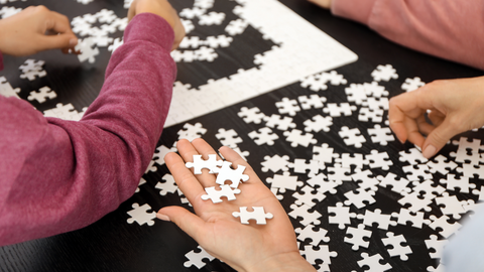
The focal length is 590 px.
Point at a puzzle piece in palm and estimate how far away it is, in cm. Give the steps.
Pixel: (252, 215)
Edge pixels: (232, 214), (273, 216)
Span in the image = √((273 - 232)² + (216 - 214)²) = 41 px
True span ≈ 2.9 cm
Distance from the camera = focal length · true span / span in the image = 590 · 2.9 / 41 = 41.7 cm
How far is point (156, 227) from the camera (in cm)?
44.7
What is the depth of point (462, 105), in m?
0.49
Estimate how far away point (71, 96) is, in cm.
57.3
